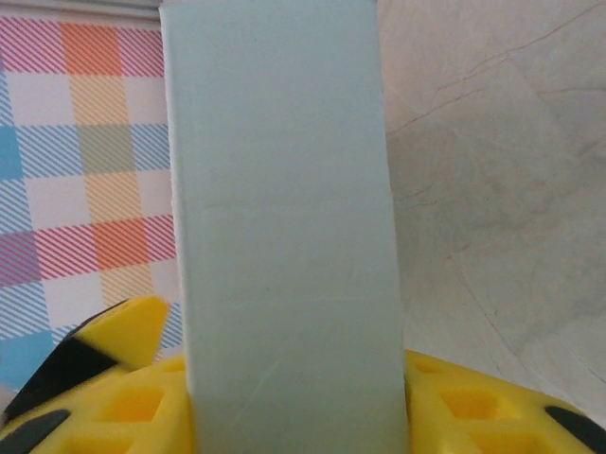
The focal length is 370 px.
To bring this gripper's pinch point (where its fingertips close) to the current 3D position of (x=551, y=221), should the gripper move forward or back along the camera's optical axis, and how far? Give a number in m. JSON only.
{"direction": "forward", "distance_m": 0.022}

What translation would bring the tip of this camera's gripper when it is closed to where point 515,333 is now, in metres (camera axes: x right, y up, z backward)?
(0.076, -0.002, -0.039)

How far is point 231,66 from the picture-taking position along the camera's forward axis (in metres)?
0.07

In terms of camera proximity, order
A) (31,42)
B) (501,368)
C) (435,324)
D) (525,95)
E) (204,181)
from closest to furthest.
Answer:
1. (204,181)
2. (525,95)
3. (501,368)
4. (435,324)
5. (31,42)

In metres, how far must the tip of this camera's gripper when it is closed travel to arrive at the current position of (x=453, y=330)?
0.09

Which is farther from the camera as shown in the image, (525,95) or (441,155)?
(441,155)

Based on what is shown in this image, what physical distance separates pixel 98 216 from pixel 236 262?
27.26 inches

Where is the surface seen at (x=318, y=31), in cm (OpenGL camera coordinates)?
(0.4, 3.7, -6.9)

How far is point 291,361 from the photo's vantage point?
6.8cm

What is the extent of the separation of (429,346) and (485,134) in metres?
0.10

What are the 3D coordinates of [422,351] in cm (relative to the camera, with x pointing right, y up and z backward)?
(5.9, -5.8, -17.6)

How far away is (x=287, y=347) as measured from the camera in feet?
0.22

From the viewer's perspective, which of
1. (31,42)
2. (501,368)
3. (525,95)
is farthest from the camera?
(31,42)

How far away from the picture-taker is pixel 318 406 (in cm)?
6.9

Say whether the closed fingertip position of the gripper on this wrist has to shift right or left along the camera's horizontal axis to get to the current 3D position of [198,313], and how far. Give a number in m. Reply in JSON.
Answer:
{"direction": "left", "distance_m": 0.020}

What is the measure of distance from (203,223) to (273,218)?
0.042 ft

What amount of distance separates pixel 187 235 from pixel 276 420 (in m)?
0.04

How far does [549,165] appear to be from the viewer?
0.372 ft

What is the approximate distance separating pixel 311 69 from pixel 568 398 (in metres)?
0.13

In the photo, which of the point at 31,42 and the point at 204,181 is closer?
the point at 204,181

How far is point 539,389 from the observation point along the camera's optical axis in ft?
0.41

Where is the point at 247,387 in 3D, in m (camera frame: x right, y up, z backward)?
(-0.009, -0.029, -0.068)

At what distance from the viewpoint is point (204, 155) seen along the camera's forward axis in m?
0.07

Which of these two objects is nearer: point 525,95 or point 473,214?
point 525,95

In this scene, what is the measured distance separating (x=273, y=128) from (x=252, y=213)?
1.6 cm

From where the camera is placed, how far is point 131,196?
0.69 metres

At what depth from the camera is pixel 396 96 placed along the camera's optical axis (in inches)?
6.59
